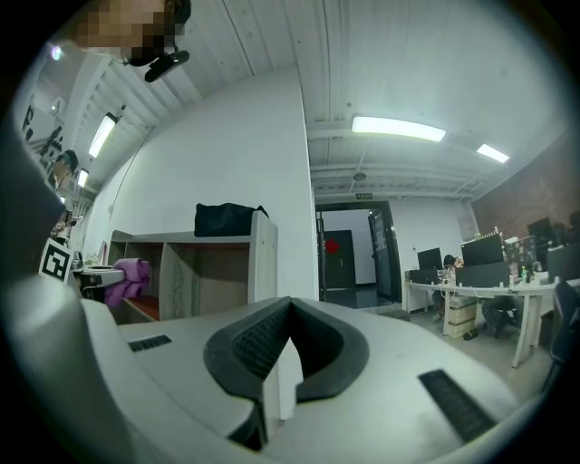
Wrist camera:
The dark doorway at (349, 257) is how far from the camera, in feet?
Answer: 11.2 ft.
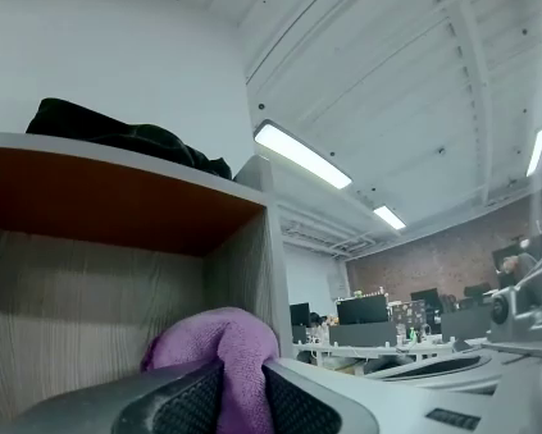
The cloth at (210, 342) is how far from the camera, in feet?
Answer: 0.3 ft.
